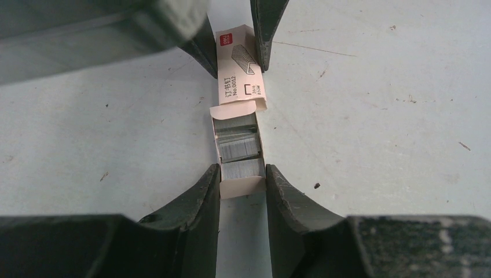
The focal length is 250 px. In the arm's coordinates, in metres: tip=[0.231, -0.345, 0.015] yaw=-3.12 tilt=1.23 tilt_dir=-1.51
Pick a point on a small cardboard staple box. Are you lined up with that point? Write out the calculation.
Small cardboard staple box: pixel (241, 83)
Going straight down, the gripper lands at: (244, 169)
Error right in the picture ≈ 0.000 m
Error up in the picture ≈ 0.050 m
Picture right, in the arm's axes = (cos(yaw), sin(yaw)) = (cos(-3.12), sin(-3.12)) = (-1.000, -0.022)
Picture up, in the arm's axes = (-sin(yaw), cos(yaw)) = (0.022, -1.000)
Move = error right × picture right + error up × picture up = 0.000 × (-1.000, -0.022) + 0.050 × (0.022, -1.000) = (0.001, -0.050) m
New position = tip + move = (0.231, -0.345) + (0.001, -0.050) = (0.232, -0.395) m
Distance to move = √(0.001² + (-0.050)²) = 0.050 m
Lined up (within 0.02 m)? 0.050 ≥ 0.02, so no
